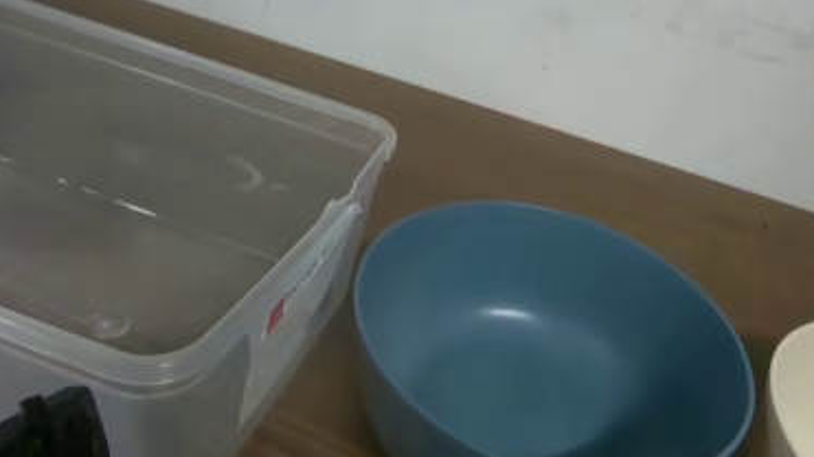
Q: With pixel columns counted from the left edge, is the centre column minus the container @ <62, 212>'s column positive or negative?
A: positive
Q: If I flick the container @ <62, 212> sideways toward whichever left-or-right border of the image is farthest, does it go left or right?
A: right
